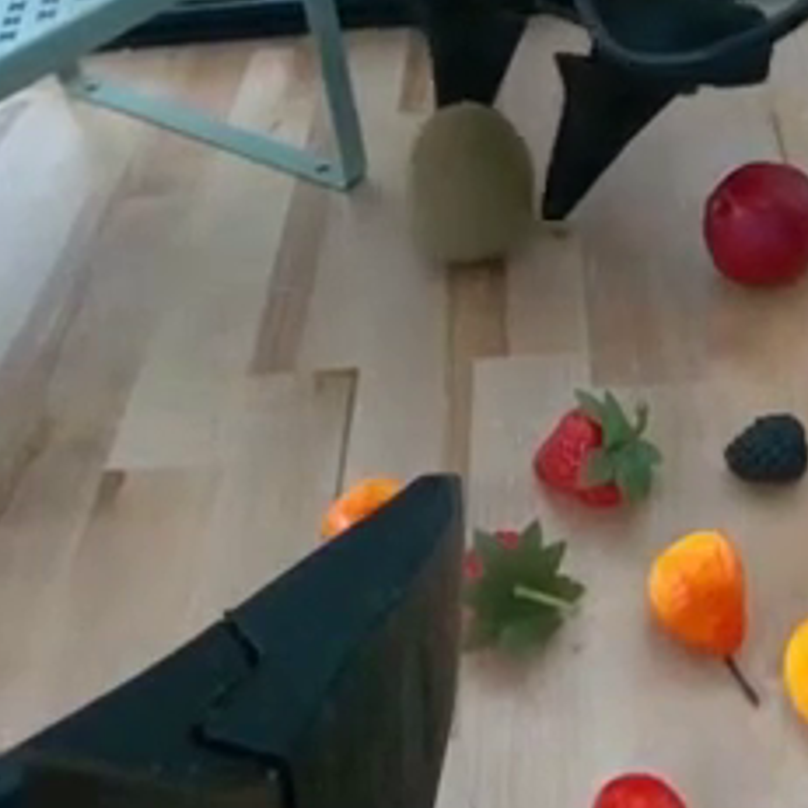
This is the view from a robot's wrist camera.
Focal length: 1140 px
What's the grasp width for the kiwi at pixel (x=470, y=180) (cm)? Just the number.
5.1
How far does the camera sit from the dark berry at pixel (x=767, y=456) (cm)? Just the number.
36.4
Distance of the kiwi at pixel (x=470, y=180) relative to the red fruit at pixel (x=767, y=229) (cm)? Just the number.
12.2
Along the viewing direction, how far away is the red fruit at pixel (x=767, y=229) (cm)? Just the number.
42.3
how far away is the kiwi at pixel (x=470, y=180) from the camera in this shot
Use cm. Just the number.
46.2
